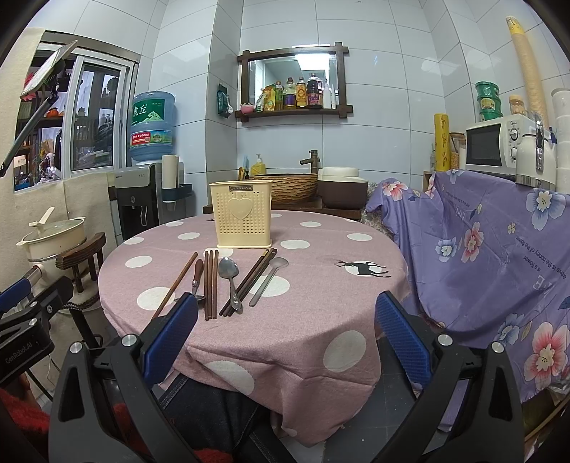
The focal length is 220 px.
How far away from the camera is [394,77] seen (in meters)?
1.07

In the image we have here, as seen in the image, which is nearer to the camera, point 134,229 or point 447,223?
point 447,223

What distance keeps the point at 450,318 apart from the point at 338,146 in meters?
1.15

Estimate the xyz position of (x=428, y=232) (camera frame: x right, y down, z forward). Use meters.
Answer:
(0.650, 0.006, 0.849)

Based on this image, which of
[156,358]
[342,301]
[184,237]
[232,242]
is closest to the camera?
[156,358]

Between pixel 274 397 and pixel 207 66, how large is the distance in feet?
4.66

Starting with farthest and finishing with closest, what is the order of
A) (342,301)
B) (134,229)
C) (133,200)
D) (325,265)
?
(134,229)
(133,200)
(325,265)
(342,301)

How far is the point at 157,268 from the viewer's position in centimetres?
39.9

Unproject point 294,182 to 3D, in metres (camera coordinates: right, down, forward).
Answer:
(0.044, -0.229, 1.023)

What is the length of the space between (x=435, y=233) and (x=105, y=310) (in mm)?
1176

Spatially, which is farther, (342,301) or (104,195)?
(104,195)

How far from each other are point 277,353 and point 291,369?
0.094 ft

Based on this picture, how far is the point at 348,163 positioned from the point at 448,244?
0.79m

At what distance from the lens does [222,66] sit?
107.0cm

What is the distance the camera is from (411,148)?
1194 millimetres

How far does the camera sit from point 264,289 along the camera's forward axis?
0.34 metres

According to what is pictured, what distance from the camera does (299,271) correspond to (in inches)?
15.63

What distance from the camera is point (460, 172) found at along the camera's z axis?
0.76 metres

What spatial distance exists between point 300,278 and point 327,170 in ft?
2.18

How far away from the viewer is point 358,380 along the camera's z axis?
26.9 cm

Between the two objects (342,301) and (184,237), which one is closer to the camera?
(342,301)

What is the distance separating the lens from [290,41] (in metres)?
1.13

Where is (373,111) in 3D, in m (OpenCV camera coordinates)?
(0.566, -0.772, 1.184)
